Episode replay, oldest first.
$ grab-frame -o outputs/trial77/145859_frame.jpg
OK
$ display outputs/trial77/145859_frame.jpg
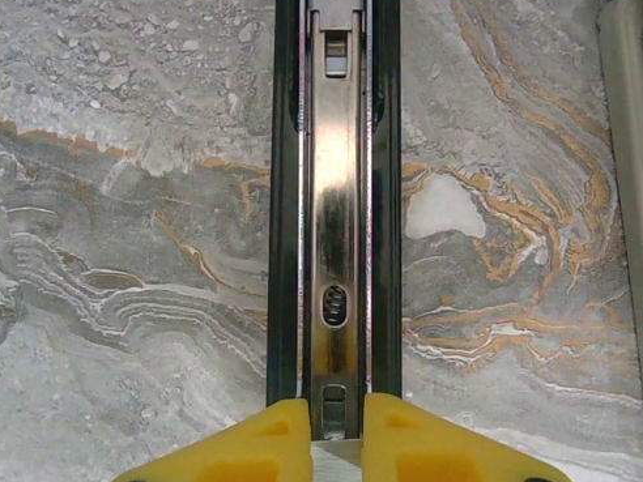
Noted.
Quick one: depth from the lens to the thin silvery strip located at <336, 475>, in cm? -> 10.0cm
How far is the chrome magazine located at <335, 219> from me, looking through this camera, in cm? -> 11.0cm
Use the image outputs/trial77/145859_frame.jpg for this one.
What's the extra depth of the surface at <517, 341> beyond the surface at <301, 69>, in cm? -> 2.7cm
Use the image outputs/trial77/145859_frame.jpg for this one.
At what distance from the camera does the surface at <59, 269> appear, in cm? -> 14.6cm
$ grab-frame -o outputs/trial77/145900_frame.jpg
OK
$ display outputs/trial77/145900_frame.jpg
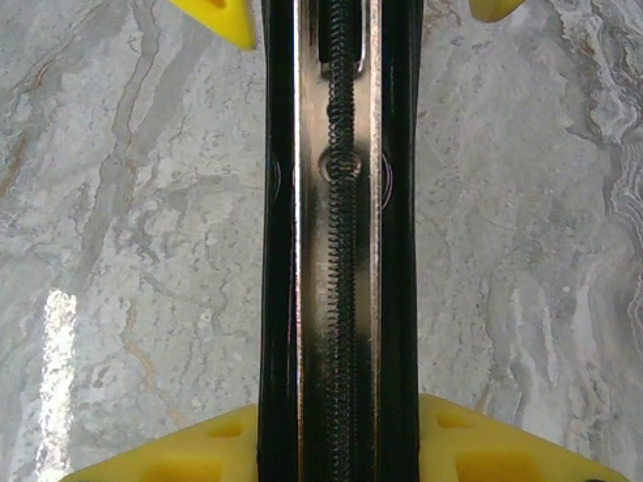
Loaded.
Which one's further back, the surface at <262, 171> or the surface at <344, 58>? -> The surface at <262, 171>
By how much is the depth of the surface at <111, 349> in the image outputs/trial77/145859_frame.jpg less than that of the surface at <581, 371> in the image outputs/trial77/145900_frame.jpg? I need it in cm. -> 2.5cm
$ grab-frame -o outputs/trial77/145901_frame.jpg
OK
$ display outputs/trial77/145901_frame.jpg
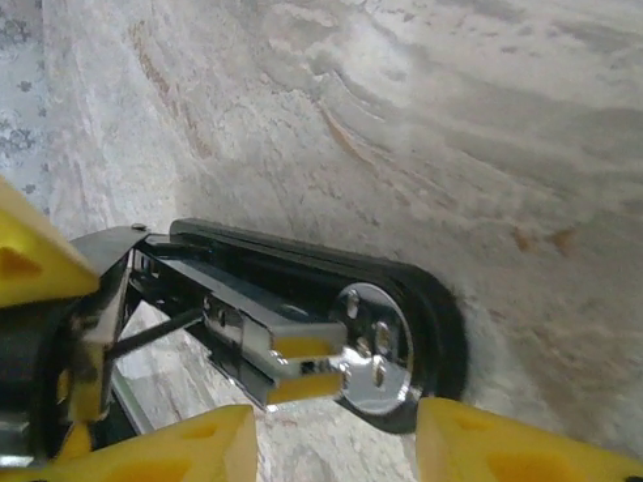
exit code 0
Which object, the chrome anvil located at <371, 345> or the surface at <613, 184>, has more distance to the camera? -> The chrome anvil located at <371, 345>
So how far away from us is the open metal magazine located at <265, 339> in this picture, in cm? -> 11.1cm
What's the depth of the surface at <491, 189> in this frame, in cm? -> 9.6cm
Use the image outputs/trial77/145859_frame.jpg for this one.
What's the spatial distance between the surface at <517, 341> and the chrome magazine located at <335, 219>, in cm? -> 6.6cm
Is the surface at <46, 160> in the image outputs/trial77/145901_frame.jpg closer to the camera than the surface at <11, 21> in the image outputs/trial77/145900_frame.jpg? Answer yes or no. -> No
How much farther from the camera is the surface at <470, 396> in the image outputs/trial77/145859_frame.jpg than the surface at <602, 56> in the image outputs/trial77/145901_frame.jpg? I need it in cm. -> 6.3cm
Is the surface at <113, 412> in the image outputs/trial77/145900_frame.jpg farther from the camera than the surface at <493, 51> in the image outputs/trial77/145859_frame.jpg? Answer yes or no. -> Yes
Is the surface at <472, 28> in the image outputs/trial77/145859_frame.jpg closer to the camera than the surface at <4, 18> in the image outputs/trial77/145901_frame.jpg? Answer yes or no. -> Yes
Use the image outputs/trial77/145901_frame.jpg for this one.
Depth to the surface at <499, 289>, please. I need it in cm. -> 9.6cm
